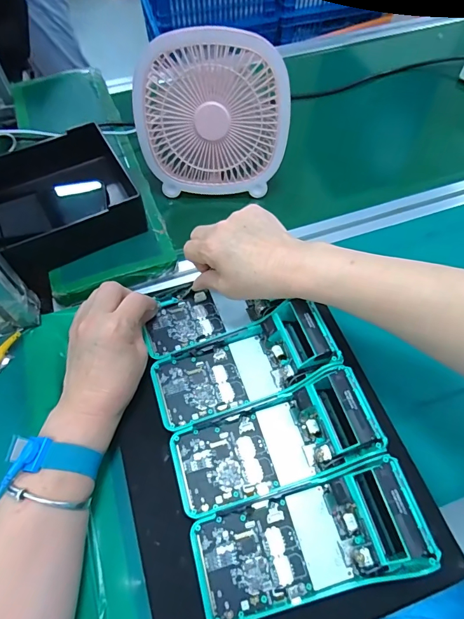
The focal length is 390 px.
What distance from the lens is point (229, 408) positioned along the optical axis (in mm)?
368

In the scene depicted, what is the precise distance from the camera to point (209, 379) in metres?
0.385

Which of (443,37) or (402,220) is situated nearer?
(402,220)

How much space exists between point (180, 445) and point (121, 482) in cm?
6.8

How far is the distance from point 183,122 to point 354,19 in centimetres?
159.9

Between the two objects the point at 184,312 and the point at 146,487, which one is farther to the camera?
the point at 184,312

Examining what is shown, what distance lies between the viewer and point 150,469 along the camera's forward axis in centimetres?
35.5

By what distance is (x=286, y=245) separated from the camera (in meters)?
0.350

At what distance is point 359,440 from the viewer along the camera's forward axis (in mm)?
314

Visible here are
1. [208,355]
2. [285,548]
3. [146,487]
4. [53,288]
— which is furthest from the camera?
[53,288]

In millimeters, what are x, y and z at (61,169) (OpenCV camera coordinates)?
(-233, -192, 536)

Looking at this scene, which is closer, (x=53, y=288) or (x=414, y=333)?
(x=414, y=333)

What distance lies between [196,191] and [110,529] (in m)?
0.418

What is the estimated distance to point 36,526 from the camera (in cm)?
28.7

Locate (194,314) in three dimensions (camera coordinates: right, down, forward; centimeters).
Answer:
(-4.1, 0.6, 42.5)

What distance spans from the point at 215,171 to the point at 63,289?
25.3 centimetres

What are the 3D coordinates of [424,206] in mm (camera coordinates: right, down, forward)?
(266, -143, 540)

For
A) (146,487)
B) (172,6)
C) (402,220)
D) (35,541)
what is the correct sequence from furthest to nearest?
(172,6) → (402,220) → (146,487) → (35,541)

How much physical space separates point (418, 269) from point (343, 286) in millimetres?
59

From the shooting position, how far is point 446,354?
0.950 ft

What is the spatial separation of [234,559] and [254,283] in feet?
0.740

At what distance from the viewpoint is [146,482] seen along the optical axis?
13.79 inches

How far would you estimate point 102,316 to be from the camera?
345 millimetres
